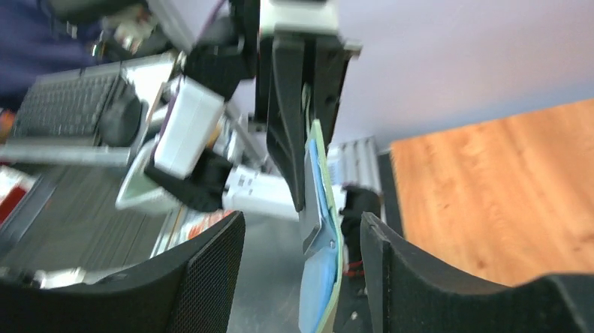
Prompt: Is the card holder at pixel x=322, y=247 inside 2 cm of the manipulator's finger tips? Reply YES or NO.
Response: NO

